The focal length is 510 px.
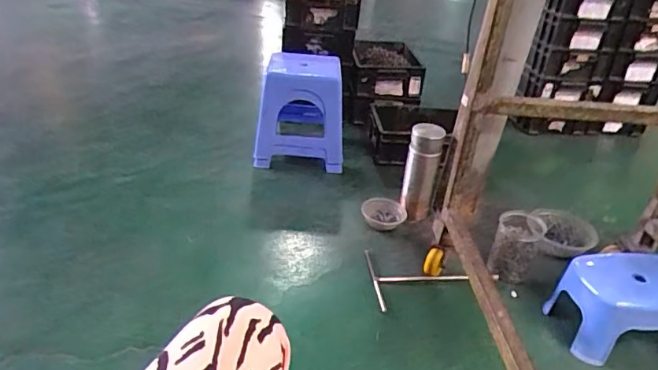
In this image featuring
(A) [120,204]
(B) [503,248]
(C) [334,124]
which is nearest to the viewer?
(B) [503,248]

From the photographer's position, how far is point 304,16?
1592 millimetres

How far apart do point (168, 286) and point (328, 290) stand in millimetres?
339

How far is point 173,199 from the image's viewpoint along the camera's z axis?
4.315 ft

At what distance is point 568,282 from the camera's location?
105.0cm

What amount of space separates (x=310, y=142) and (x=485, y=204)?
50.4 cm

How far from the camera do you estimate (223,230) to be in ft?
3.990

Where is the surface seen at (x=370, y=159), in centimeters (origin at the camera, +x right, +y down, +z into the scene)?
(13.2, -8.2, 163.4)

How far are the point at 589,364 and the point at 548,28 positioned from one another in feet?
4.414

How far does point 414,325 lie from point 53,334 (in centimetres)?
68.9

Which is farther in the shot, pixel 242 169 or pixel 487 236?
pixel 242 169

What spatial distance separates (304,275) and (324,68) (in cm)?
62.0

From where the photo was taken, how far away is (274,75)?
142.2 centimetres

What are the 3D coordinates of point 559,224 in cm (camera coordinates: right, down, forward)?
(59.3, 10.2, 131.5)

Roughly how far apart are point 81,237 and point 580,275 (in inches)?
43.56

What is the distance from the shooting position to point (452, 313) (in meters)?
1.069

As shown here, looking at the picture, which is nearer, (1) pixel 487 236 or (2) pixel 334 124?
(1) pixel 487 236

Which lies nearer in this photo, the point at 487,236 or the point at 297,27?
the point at 487,236

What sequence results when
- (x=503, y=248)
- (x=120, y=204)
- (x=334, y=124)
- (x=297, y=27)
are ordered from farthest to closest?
(x=297, y=27), (x=334, y=124), (x=120, y=204), (x=503, y=248)

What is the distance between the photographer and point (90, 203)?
1.295 m

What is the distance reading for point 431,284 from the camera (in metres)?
1.143

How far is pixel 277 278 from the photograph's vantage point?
112.1 centimetres

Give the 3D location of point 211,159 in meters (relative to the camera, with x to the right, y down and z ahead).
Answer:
(-0.355, -0.077, 1.543)
